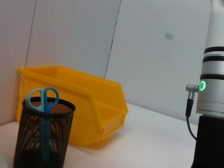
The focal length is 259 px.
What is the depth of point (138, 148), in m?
0.565
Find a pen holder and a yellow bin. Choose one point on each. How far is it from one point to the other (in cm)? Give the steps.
Pen holder: at (40, 136), depth ≈ 38.0 cm
Yellow bin: at (81, 106), depth ≈ 49.4 cm
Offset in the image plane ≈ 4.4 cm
Depth offset = 49.4 - 38.0 = 11.4 cm
Straight-line distance = √(offset in the image plane² + depth offset²) = √(4.4² + 11.4²) = 12.2 cm
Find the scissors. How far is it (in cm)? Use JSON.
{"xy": [41, 101], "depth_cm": 43.5}
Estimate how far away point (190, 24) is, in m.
0.850
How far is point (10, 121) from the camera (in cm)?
55.7
